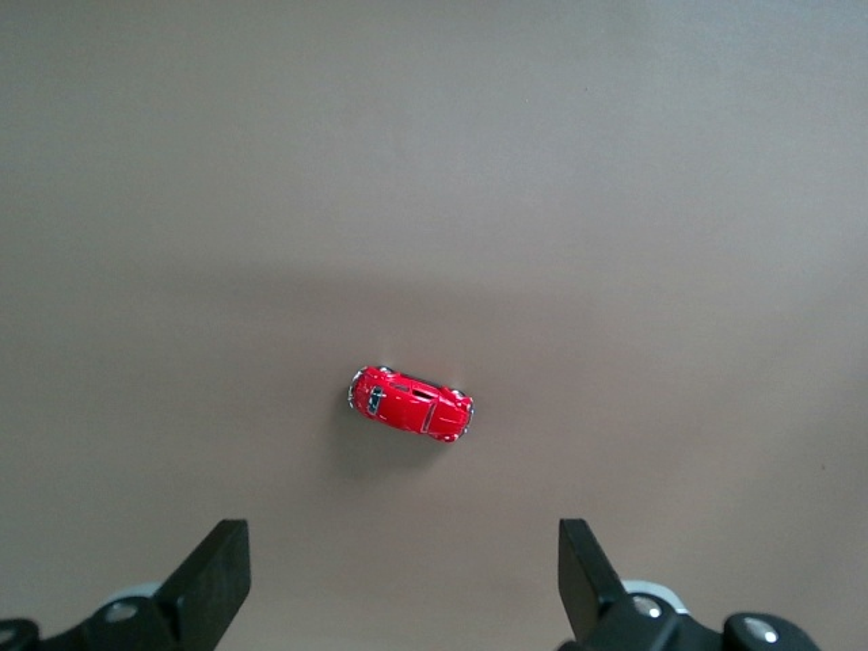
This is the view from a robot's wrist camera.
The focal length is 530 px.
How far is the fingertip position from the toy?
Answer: 11.4in
